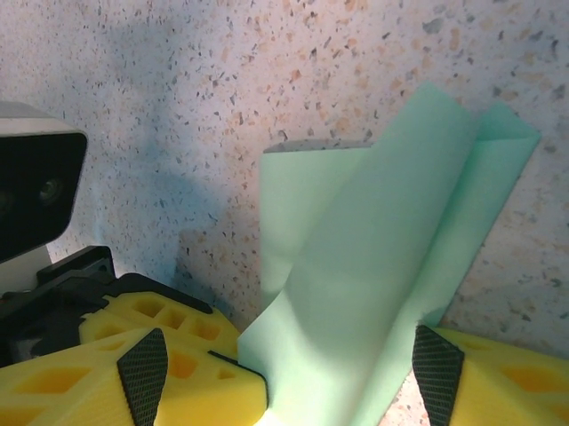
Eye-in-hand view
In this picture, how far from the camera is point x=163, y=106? 0.163 metres
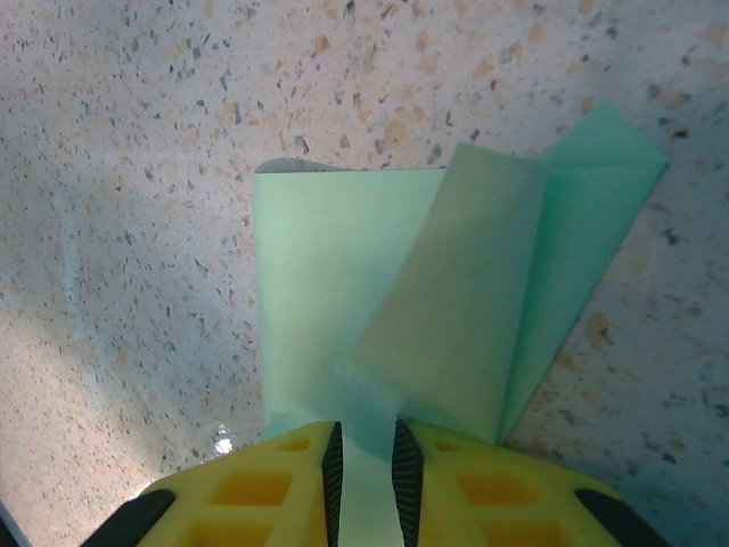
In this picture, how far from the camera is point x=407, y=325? 0.086 metres
